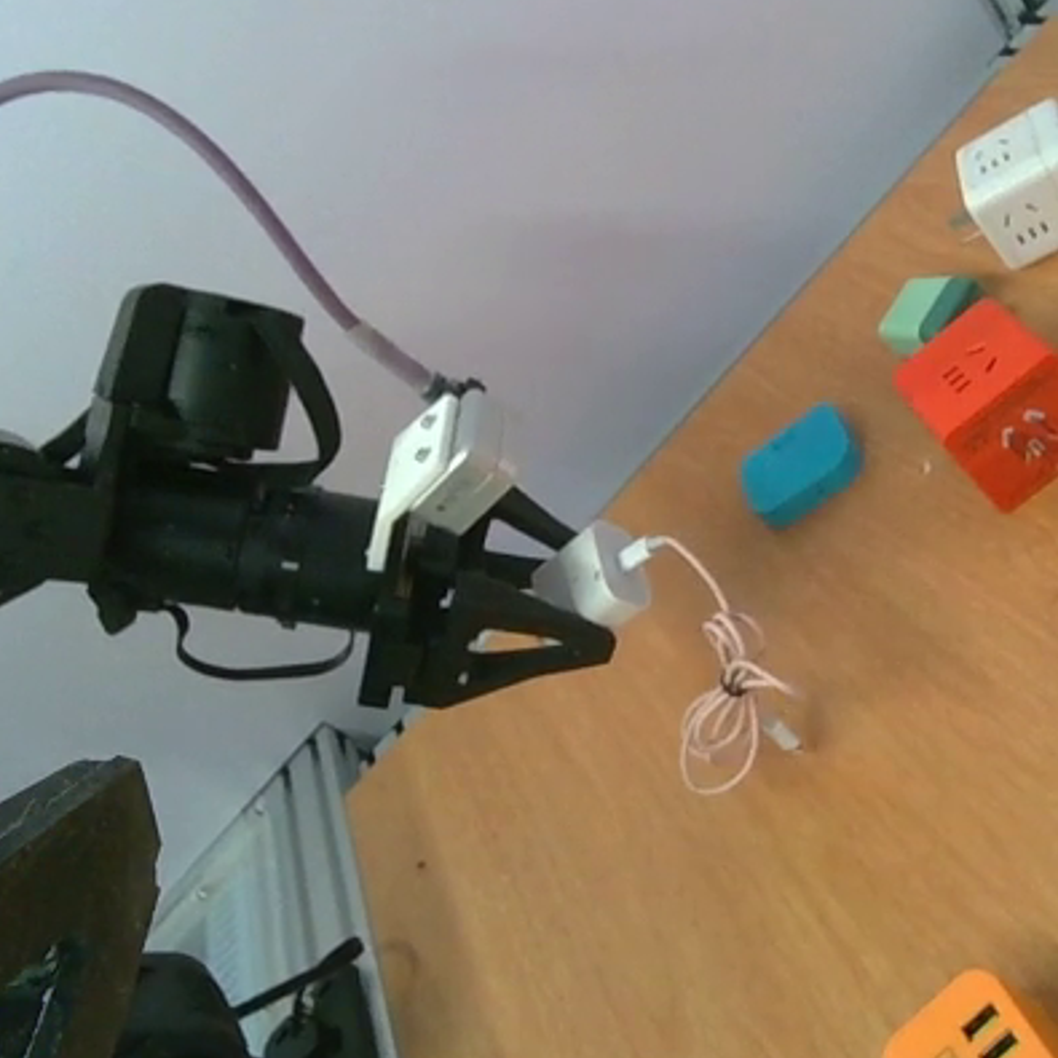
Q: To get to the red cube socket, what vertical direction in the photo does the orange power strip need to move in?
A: up
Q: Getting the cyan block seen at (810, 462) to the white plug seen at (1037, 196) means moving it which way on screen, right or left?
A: right
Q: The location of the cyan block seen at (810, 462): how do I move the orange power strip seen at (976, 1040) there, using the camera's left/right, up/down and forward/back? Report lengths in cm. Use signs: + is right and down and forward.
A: [-0.9, -17.1, 24.0]
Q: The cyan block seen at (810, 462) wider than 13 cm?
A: no
